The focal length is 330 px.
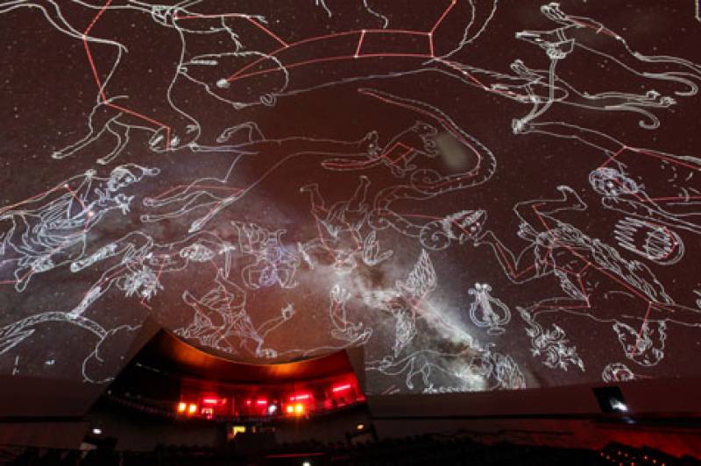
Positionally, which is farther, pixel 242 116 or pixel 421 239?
pixel 421 239

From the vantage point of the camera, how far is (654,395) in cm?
730

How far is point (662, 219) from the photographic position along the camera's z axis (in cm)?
530

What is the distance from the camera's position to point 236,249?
27.6 feet

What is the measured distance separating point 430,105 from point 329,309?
7.27 m

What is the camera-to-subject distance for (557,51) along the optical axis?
3.73 m

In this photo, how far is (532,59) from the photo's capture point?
12.8 ft

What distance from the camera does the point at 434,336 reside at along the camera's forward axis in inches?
407

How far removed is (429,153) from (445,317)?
5.76 m

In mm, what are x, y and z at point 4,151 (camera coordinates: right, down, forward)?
(-4694, -1113, 4449)

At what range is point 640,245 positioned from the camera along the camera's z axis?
5.92 metres

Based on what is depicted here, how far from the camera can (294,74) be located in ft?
14.2

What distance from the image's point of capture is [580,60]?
12.4ft

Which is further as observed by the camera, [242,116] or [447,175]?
[447,175]

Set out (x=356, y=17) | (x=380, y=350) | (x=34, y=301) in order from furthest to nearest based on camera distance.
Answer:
(x=380, y=350) > (x=34, y=301) > (x=356, y=17)

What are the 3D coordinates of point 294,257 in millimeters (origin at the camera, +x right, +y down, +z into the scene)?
(-1510, 654, 8891)

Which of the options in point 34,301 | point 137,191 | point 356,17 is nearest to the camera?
point 356,17

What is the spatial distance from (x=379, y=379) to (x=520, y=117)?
999 centimetres

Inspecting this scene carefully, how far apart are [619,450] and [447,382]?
544 cm

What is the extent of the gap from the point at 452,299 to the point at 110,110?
8.52 meters

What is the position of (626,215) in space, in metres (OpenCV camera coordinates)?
(4.76, -0.29, 5.64)

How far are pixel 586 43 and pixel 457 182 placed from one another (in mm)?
3050
